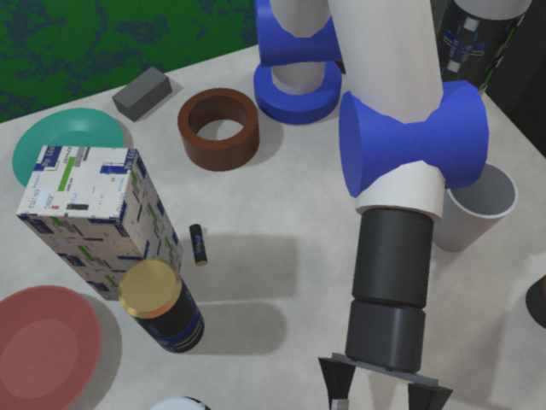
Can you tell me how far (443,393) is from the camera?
12.88 inches

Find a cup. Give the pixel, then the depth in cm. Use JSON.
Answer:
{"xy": [476, 199], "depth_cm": 50.8}

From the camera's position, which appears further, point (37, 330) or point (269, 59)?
point (269, 59)

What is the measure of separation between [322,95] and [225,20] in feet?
1.343

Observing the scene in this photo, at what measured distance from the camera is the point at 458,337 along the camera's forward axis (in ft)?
1.567

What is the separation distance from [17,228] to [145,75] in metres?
0.269

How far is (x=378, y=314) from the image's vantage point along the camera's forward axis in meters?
0.362

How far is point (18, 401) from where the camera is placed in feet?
1.479

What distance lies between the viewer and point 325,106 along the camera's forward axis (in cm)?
61.2

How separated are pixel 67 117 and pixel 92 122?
0.037 metres

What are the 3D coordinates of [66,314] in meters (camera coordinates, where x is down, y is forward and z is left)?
(0.120, 0.492, 0.226)

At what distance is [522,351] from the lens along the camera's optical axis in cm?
46.9

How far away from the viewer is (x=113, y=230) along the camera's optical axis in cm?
35.1

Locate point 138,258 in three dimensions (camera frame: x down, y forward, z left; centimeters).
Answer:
(4.7, 39.7, 11.9)

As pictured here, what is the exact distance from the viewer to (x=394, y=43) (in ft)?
1.079

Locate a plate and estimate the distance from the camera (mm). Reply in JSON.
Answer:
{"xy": [46, 348], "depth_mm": 479}

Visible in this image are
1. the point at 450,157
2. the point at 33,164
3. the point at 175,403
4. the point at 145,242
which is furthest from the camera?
the point at 33,164

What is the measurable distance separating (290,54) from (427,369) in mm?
383

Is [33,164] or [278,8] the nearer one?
[278,8]
